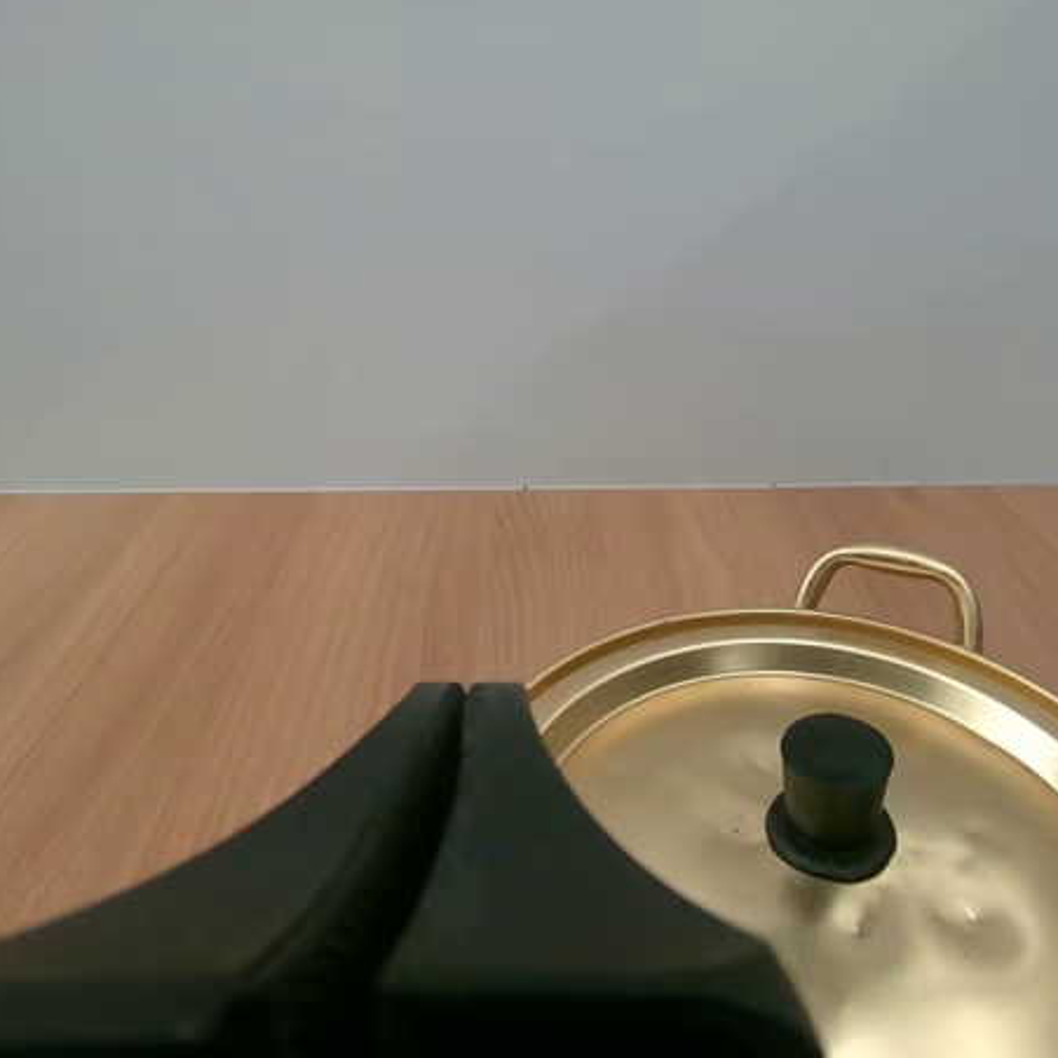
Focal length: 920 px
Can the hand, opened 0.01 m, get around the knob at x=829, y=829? no
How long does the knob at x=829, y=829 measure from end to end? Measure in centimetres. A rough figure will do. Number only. 3
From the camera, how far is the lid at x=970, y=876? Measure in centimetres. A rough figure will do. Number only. 19
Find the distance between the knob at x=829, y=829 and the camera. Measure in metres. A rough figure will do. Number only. 0.18
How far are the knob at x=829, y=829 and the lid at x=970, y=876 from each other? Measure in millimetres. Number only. 34
